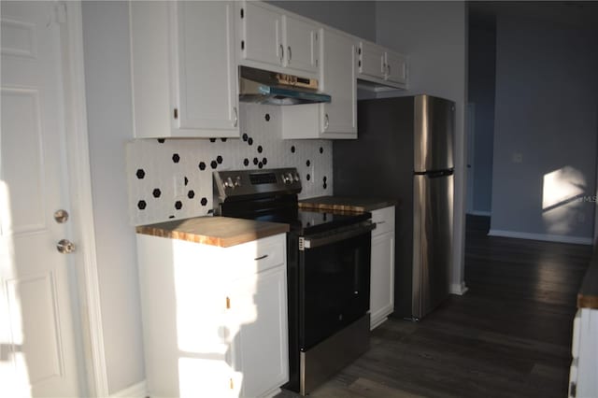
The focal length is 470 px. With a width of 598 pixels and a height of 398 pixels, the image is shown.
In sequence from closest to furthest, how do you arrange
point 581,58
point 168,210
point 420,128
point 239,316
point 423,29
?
point 239,316, point 168,210, point 420,128, point 423,29, point 581,58

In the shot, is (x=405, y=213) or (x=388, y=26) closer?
(x=405, y=213)

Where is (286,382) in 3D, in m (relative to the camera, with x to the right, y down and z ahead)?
(-0.07, 0.99, 2.52)

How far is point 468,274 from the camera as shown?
4.79m

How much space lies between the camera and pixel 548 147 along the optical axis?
20.2ft

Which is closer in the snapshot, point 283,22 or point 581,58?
point 283,22

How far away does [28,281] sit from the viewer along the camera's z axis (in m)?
2.10

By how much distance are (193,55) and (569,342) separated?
299 cm

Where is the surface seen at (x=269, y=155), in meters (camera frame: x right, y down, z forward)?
(-0.20, -0.30, 3.23)

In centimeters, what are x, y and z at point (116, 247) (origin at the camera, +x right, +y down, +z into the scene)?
(-92, 24, 235)

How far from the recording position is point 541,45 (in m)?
6.12

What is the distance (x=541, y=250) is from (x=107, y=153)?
5.25 m

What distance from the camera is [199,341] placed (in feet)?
7.13

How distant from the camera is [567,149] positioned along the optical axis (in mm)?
6027

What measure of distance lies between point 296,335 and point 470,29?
6150 mm

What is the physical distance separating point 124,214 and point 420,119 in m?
2.16

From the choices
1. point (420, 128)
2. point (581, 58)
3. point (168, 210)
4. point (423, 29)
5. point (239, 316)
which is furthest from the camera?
point (581, 58)

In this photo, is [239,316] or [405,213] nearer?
[239,316]

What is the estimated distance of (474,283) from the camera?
14.7ft

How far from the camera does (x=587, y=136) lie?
19.3 feet

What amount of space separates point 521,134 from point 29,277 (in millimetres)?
6130

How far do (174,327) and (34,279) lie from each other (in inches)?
26.1

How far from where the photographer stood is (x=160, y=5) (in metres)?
2.20
